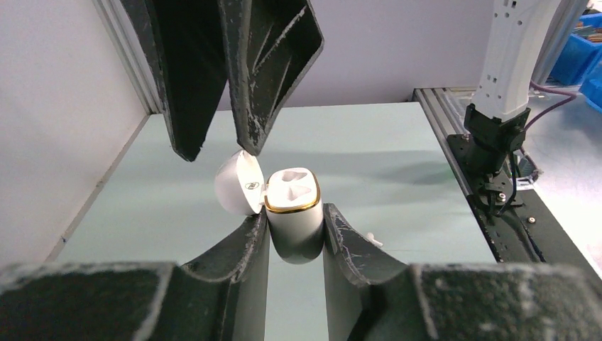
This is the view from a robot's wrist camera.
- Of the two, the spot at pixel (129, 30) and the spot at pixel (63, 258), which one is farther back?
- The spot at pixel (129, 30)
- Can you tell how far the spot at pixel (405, 167) is from the camera in cm? A rough figure will do.
- 61 cm
- Find out if the spot at pixel (285, 283) is farther than 80 cm from the camera
Write 1 for yes and 0 for no.
- 0
- Camera distance of the spot at pixel (42, 175) in cm? A rough figure will do.
- 51 cm
- When you look at this picture and think about how far things are from the camera, which would you say is nearer, the spot at pixel (58, 30) or the spot at pixel (426, 116)?
- The spot at pixel (58, 30)
